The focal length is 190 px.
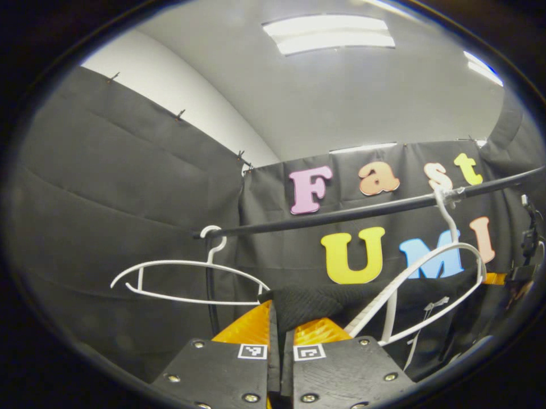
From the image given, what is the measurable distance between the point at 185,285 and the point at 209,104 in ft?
6.33

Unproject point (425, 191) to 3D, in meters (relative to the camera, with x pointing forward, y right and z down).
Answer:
(0.723, 0.814, -0.085)

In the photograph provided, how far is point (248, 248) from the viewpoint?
101.6 cm

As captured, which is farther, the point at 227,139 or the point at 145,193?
the point at 227,139

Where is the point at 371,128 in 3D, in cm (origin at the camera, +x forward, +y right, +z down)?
(202.3, 132.7, -119.8)

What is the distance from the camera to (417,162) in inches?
31.78

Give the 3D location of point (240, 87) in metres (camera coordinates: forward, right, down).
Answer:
(1.832, -0.427, -1.690)

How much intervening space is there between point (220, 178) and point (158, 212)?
0.54 meters

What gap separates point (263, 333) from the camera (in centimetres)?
7.4

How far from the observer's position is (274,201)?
115.7 cm

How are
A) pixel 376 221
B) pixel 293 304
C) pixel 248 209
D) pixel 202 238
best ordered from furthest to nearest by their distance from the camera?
pixel 248 209
pixel 376 221
pixel 202 238
pixel 293 304

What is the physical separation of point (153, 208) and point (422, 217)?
126.9cm

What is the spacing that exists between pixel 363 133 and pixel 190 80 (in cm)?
235.9

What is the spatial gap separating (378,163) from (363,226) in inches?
19.02

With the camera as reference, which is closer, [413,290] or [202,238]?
[413,290]

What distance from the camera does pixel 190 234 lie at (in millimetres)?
812

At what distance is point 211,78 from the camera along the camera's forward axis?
1707 mm

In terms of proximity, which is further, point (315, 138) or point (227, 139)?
point (315, 138)

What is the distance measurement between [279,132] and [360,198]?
199.4 centimetres

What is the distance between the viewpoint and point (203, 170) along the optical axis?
1.04 metres

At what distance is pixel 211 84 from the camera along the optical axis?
1.79 metres

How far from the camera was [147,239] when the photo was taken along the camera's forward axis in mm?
610

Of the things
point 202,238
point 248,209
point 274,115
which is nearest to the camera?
point 202,238
